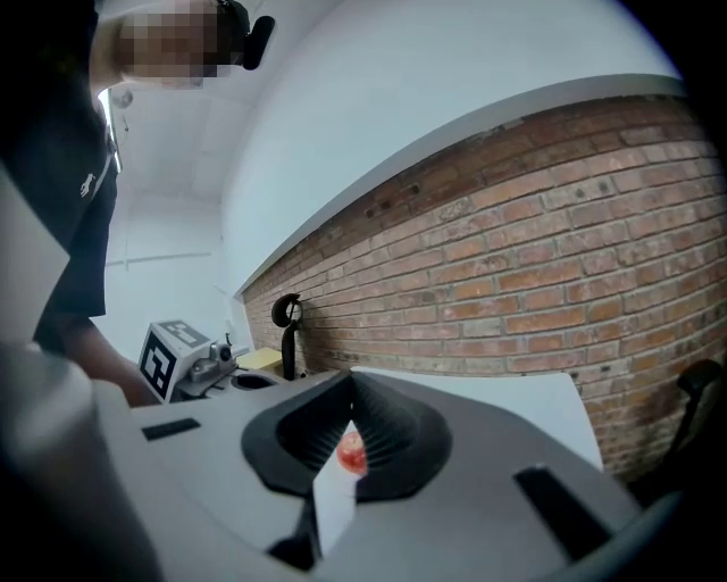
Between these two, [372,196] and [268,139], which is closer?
[372,196]

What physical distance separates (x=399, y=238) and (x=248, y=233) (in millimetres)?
1215

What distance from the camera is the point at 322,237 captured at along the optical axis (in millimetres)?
809

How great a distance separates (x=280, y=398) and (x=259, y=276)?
1.681 metres

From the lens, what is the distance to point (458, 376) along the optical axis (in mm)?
471

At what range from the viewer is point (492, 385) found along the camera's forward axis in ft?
1.211

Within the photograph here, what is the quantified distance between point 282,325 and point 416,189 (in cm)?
77.3

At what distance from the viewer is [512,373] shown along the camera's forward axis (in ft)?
1.192

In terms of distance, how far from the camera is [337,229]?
73.2 cm

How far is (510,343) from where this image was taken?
0.369 meters

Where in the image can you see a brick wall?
(544,260)

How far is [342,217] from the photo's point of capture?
70.5 centimetres

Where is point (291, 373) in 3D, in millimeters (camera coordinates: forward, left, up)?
(666, 302, -361)

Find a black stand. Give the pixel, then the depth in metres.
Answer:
(290, 331), 0.701 metres

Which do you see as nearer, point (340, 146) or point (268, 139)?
point (340, 146)

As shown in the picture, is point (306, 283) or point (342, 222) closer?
point (342, 222)

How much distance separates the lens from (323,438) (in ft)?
0.248

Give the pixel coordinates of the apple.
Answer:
(351,454)

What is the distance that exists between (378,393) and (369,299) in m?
0.585

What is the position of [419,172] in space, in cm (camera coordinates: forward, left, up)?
(46.8, -18.4, 37.2)
